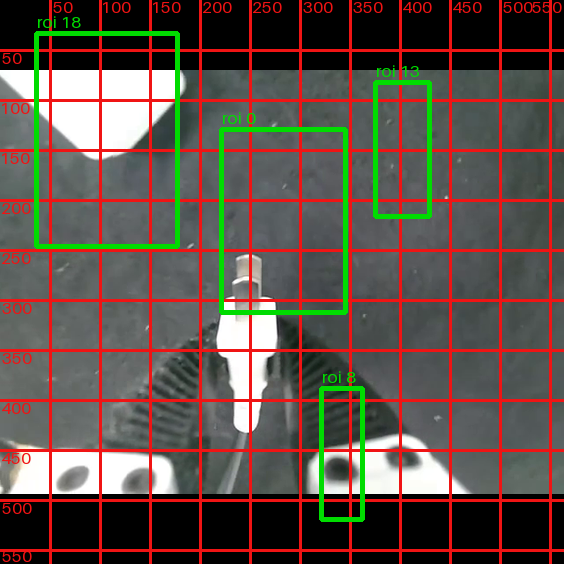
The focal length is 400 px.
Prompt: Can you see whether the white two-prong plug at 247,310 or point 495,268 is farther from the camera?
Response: point 495,268

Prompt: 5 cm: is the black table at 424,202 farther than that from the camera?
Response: yes

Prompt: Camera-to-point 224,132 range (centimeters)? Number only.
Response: 11.8

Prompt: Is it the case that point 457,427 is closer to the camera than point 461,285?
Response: no

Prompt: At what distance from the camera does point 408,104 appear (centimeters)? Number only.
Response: 11.8

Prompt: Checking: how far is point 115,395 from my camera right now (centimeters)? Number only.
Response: 15.2

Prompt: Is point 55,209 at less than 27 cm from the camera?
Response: yes

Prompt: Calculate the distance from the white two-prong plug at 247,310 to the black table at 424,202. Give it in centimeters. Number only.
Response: 6.7

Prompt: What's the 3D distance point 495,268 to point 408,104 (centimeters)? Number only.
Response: 6.5

